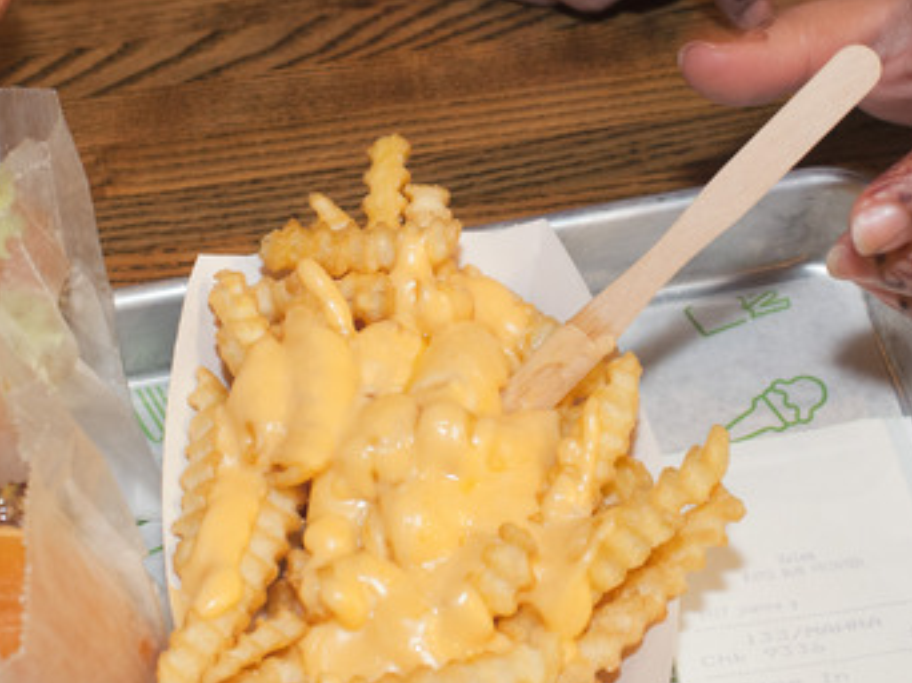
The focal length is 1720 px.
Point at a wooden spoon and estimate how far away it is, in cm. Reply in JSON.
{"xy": [694, 228], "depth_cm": 42.0}
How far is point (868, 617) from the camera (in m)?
0.443
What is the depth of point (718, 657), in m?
0.436
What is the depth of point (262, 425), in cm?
39.8
